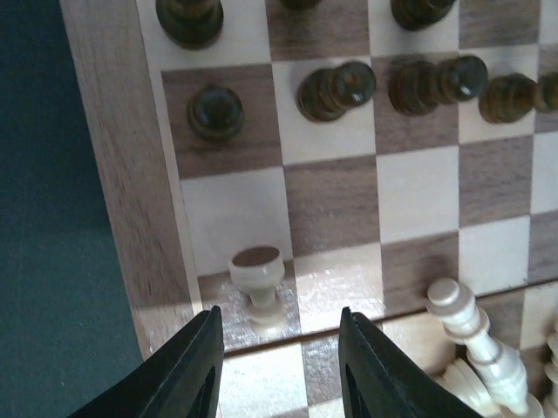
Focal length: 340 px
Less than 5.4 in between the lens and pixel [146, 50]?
Yes
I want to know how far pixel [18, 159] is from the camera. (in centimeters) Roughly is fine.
Around 11 cm
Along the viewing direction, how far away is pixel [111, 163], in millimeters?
Around 93 mm
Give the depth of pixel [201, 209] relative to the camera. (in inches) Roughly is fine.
Around 4 in
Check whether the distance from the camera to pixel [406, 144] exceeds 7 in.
No
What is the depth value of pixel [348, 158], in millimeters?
Around 107 mm
